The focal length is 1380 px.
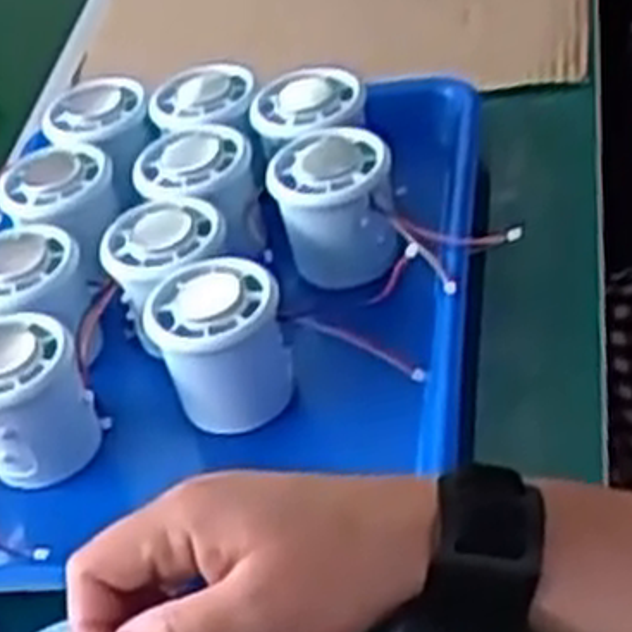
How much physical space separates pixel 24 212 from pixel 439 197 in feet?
0.699

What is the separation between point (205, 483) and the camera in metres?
0.450

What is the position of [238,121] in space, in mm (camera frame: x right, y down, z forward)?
(-40, -100, 715)

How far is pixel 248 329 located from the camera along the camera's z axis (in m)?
0.580

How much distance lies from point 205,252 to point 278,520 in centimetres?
22.0

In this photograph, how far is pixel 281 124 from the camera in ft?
2.289

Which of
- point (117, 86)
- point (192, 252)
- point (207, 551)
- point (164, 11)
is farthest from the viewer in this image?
point (164, 11)

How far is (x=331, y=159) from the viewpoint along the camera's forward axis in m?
0.659

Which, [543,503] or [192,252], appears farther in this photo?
[192,252]

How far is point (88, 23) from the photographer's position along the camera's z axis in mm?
1028

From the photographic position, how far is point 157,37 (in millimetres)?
1048

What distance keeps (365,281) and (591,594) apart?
0.849 feet

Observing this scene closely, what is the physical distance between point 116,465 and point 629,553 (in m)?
0.269

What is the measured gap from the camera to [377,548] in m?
0.440

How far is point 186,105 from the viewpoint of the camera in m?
0.734

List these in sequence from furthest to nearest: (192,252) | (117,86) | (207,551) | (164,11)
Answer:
(164,11) > (117,86) > (192,252) > (207,551)

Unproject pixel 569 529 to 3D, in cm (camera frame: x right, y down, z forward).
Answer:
(8.3, 7.0, 45.3)

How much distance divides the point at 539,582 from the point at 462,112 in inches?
14.29

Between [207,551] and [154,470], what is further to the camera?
[154,470]

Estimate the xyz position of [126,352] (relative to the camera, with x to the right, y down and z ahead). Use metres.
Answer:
(-0.094, 0.018, 0.679)

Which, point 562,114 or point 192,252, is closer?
point 192,252

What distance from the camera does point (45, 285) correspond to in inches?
24.80

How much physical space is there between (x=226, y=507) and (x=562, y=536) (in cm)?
11.0
